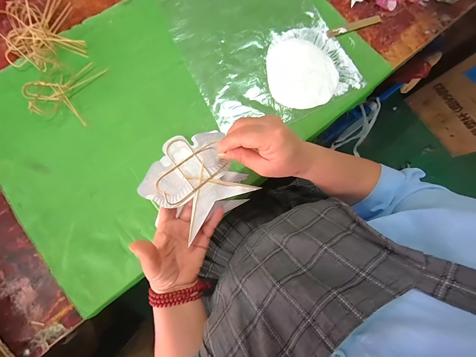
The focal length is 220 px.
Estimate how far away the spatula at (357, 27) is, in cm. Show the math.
Opposite edges: (326, 34), (380, 17)
Real size ≈ 11.2 cm
Apparent size = √((380 − 326)² + (34 − 17)²) = 57 px
Distance = focal length × real size ÷ apparent size = 220 × 11.2 ÷ 57 = 43.2 cm
